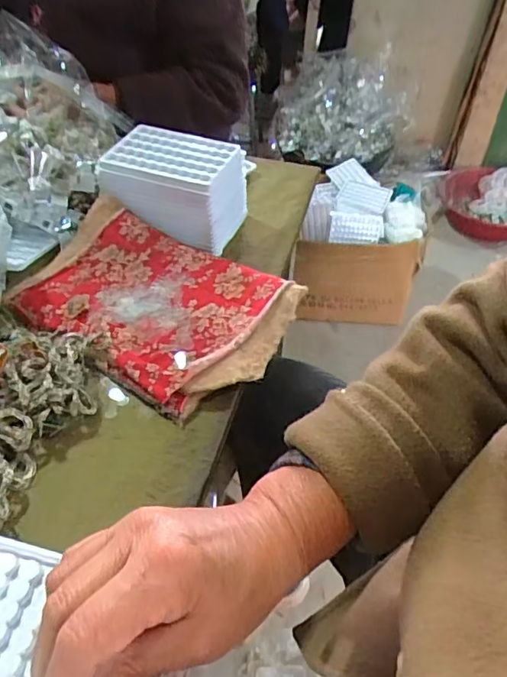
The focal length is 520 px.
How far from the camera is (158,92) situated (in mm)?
845

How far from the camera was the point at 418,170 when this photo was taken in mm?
1908

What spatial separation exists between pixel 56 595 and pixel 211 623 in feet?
0.224

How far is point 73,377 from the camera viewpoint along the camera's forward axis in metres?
0.416

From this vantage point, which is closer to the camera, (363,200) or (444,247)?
(363,200)

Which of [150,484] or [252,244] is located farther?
[252,244]

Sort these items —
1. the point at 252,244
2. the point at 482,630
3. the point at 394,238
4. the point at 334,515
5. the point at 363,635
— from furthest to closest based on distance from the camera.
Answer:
the point at 394,238, the point at 252,244, the point at 363,635, the point at 334,515, the point at 482,630

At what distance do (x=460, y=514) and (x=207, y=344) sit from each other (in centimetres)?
24.7

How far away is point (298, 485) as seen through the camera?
0.933 ft

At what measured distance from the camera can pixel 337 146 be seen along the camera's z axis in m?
1.717

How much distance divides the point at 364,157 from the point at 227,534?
1.714m

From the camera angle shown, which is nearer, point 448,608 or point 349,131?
point 448,608

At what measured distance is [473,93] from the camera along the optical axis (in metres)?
1.579

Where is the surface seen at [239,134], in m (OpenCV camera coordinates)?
(-0.056, -0.804, 2.068)

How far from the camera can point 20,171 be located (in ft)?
1.709

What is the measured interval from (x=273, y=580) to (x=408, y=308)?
1302 mm

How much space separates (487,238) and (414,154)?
443mm

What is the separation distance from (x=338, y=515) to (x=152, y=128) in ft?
1.478

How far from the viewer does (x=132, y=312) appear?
46.8 centimetres

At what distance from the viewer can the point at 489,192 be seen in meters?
1.822

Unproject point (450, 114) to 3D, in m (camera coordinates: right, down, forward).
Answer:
(0.694, -0.788, 1.847)

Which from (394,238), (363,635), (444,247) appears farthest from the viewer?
(444,247)

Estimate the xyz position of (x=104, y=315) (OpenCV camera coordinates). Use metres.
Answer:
(-0.132, -0.021, 0.464)
